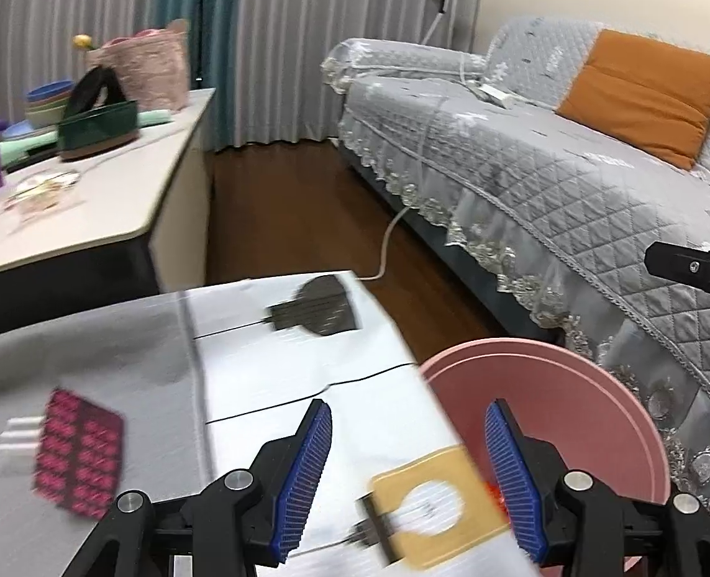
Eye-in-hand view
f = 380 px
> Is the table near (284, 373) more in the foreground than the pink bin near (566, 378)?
yes
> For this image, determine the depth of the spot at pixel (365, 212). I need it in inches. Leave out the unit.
49.6
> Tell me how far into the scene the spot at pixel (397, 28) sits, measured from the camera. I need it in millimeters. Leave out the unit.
1806
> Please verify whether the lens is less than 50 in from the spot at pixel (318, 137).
no
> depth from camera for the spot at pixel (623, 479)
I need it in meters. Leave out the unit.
0.265
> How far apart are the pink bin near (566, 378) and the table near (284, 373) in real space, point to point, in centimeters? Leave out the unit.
28.0
